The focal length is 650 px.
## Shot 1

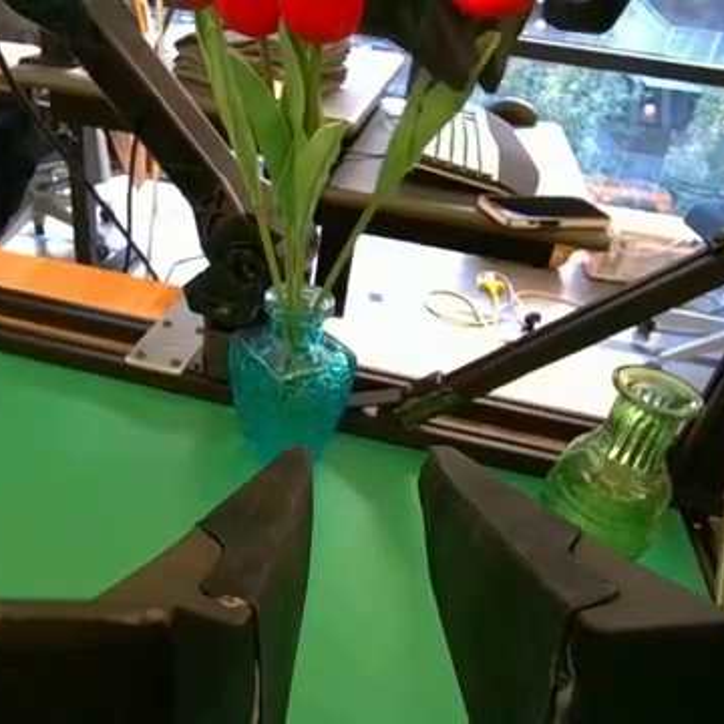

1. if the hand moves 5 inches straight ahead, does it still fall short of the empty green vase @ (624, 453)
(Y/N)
Y
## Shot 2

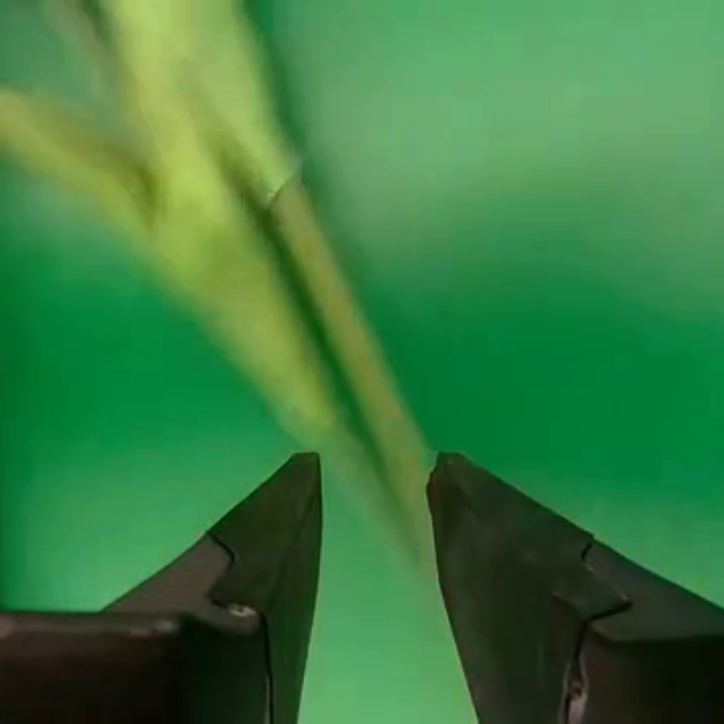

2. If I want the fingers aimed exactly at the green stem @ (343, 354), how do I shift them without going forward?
0.0 inches to the left and 0.4 inches up
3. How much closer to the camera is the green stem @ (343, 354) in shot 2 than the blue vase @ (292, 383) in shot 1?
11.4 inches
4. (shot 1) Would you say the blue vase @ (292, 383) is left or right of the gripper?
left
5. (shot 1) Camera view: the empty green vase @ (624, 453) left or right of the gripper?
right
